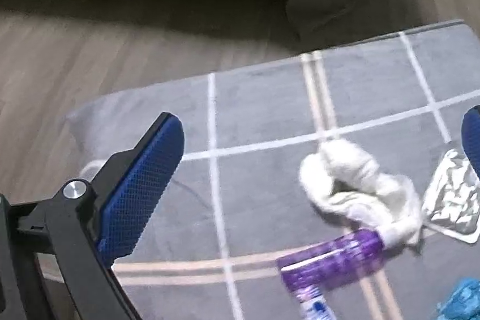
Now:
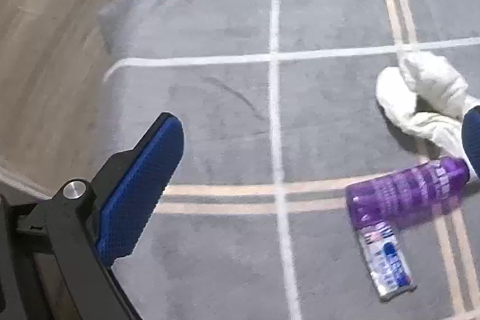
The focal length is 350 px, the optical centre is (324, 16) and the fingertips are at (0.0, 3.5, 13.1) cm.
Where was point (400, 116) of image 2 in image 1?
[318, 198]
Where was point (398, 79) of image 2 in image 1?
[318, 164]
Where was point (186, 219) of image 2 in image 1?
[156, 288]
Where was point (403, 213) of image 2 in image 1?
[329, 277]
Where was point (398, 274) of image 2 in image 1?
out of view
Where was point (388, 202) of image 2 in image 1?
[313, 269]
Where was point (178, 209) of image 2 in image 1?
[149, 281]
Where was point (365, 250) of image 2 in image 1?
[299, 308]
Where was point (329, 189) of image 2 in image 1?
[265, 260]
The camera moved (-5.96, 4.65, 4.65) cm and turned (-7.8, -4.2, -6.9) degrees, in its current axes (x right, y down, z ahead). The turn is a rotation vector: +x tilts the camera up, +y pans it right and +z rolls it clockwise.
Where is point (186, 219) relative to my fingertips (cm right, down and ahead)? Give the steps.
In image 1: (156, 288)
Lens distortion: too large to triangulate
Depth ≈ 21.2 cm
Right of the camera ≈ -10.2 cm
Down from the camera ≈ 15.0 cm
Offset = (right, down, depth) - fingertips = (-10.2, 15.0, 21.2) - (0.0, 3.5, 13.1) = (-10.2, 11.5, 8.1) cm
Between the fingers? no
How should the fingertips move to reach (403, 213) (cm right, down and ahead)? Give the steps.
In image 1: (329, 277)
Lens distortion: too large to triangulate
Depth ≈ 20.9 cm
Right of the camera ≈ 5.5 cm
Down from the camera ≈ 13.5 cm
Offset = (right, down, depth) - fingertips = (5.5, 13.5, 20.9) - (0.0, 3.5, 13.1) = (5.5, 10.0, 7.8) cm
Between the fingers? no
